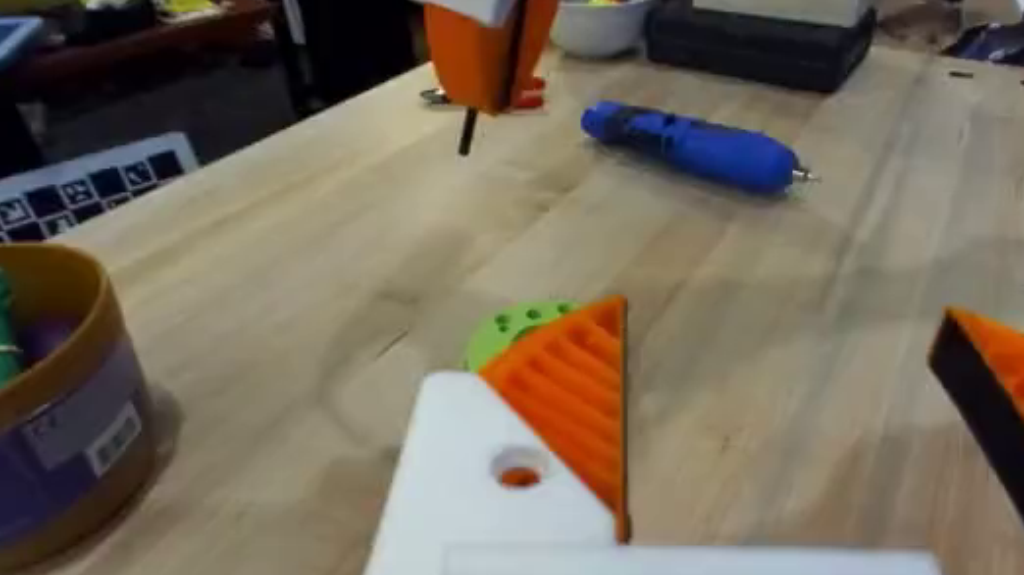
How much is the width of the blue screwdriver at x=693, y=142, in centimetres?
around 4.7 cm
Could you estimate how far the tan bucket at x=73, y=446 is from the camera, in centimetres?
around 30.4 cm
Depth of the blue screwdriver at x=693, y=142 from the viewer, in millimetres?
around 599 mm
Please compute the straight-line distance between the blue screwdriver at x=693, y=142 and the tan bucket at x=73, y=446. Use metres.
around 0.462 m
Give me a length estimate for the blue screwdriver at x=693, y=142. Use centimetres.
around 21.7 cm
